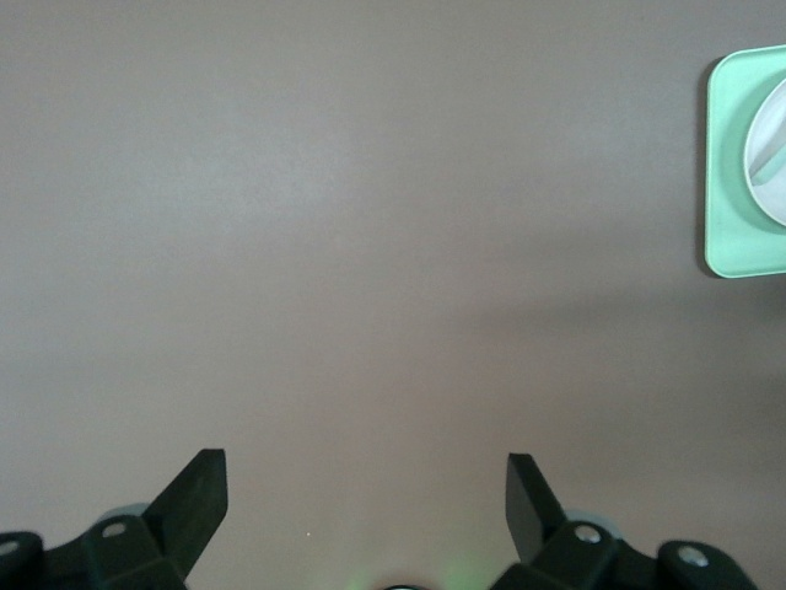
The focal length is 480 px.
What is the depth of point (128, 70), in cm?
57.7
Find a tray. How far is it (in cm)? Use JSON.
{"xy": [743, 240], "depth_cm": 59.0}
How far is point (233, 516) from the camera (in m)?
0.689
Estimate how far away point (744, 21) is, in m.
0.546
